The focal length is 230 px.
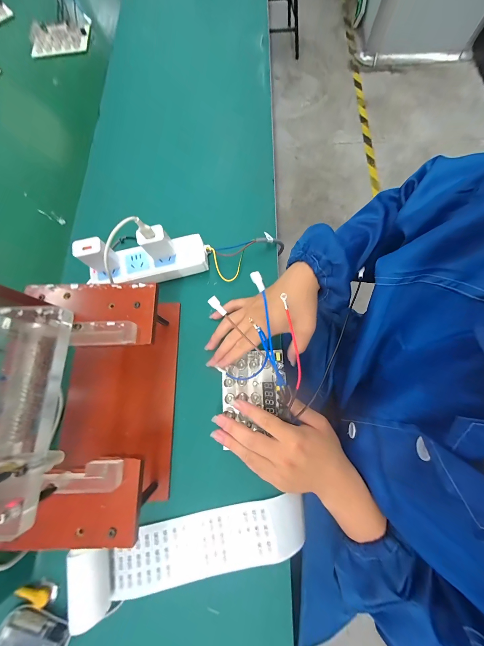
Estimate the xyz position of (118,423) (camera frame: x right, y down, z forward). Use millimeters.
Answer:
(-167, 135, 323)

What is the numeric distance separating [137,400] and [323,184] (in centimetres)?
136.5

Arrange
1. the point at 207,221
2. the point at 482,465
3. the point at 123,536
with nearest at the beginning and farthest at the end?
the point at 482,465
the point at 123,536
the point at 207,221

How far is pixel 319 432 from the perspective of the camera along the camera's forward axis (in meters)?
0.282

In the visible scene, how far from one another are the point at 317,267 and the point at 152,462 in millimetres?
326

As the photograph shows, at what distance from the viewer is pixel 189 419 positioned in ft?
1.080

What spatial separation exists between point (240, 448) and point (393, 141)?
1.767m

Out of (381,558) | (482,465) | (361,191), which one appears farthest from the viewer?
(361,191)

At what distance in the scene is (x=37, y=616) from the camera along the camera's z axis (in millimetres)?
276

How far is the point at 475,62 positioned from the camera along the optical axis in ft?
4.679

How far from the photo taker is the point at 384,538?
0.857 feet

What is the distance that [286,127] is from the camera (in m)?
1.381

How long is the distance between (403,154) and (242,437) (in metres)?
1.719

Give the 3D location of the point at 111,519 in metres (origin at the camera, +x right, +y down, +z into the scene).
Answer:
(-0.117, 0.176, 0.217)

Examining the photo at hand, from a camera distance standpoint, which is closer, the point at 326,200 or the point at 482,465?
the point at 482,465

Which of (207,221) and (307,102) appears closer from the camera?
(207,221)

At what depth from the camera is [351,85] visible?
4.605 ft

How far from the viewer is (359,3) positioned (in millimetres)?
1384

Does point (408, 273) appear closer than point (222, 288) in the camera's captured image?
Yes

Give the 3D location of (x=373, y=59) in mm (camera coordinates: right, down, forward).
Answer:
(842, -1686, 1399)

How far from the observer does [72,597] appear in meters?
0.259

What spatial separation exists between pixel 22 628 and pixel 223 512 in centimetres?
23.6

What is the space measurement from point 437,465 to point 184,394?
0.934ft
